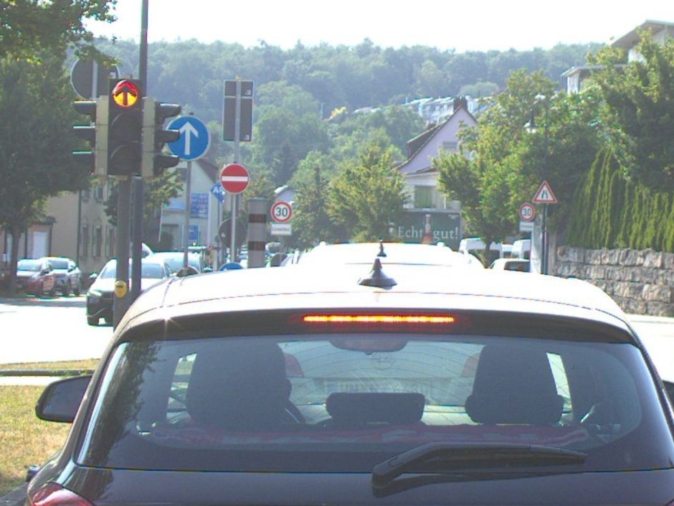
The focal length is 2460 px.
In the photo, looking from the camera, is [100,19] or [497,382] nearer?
[497,382]

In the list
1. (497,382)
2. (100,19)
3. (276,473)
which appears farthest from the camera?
(100,19)

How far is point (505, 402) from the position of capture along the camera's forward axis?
20.4ft

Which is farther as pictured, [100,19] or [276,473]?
[100,19]

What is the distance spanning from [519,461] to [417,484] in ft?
1.48

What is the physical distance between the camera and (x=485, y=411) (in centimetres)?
615

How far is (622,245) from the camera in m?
77.8

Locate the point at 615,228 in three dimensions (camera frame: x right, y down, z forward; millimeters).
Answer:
(8984, -785, 79200)

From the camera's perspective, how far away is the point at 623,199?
78.3 meters

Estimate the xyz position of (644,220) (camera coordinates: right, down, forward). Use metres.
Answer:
(9.41, -0.98, 75.11)

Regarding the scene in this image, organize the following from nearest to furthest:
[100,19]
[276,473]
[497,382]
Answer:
[276,473], [497,382], [100,19]

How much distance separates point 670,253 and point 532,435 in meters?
65.2

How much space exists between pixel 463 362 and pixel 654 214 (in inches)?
2733

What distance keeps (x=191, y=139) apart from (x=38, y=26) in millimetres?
15686

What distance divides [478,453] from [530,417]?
16 cm

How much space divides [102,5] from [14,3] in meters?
1.93

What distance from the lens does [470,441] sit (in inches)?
198

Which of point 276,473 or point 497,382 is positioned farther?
point 497,382

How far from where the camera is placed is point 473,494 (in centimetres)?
488

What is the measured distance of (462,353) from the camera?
17.4 feet

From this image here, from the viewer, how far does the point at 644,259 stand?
73.3m

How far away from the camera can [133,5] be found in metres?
17.3

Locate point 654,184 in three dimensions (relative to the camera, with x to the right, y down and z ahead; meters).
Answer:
(9.61, -2.06, 74.32)
